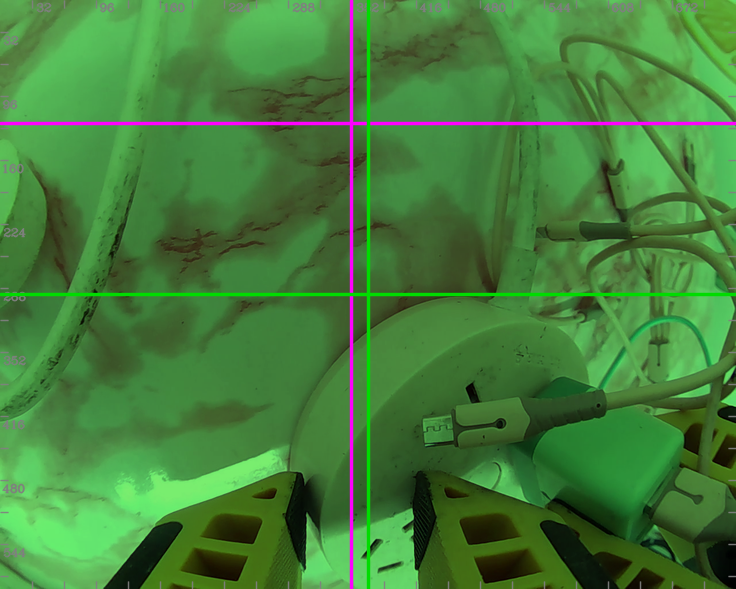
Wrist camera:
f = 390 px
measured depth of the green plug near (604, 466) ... 6.4cm
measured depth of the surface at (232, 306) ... 9.0cm
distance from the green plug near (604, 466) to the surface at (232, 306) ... 9.4cm
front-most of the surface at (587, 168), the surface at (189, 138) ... the surface at (189, 138)
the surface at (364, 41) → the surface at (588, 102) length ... 11.2cm
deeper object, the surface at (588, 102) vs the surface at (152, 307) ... the surface at (588, 102)
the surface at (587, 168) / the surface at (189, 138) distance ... 15.4cm
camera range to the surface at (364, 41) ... 8.9cm
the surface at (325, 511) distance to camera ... 7.9cm
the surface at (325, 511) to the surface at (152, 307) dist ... 6.2cm
